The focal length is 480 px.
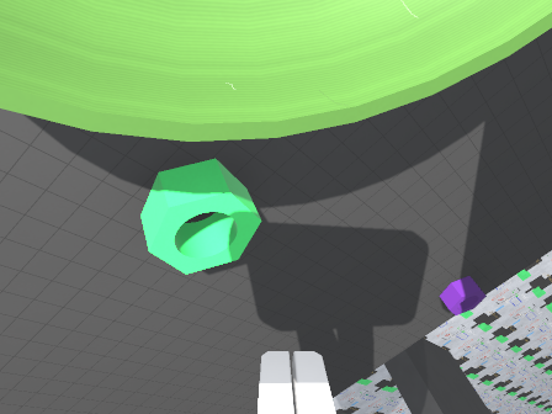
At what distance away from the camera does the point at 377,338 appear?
0.230 metres

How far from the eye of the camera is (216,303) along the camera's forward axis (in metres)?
0.166

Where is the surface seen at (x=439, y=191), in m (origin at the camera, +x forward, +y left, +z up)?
(0.166, -0.056, 0.005)

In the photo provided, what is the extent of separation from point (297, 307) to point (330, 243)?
0.036 metres

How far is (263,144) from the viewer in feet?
0.410

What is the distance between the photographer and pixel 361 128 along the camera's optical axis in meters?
0.133

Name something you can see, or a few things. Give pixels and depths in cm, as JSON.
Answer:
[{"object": "nut", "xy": [192, 198], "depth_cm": 11.2}]

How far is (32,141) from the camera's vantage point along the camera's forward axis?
0.102 metres

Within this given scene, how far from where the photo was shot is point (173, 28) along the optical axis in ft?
0.241

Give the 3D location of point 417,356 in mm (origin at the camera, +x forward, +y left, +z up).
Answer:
(1623, -480, -510)

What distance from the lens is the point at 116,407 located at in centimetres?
19.1

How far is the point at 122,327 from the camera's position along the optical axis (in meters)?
0.156
